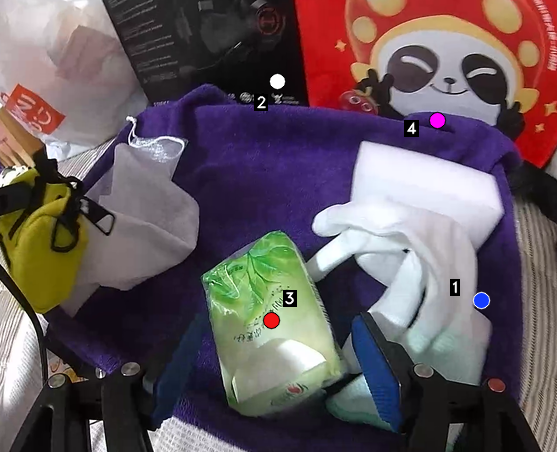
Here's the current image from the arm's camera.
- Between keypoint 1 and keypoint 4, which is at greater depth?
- Keypoint 4, it's more distant.
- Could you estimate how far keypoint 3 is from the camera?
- I'd say 11.4 cm.
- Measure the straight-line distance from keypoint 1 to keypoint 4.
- About 12.4 cm, straight-line.
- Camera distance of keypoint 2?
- I'd estimate 22.4 cm.
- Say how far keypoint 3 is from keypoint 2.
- Straight line: 20.8 cm.
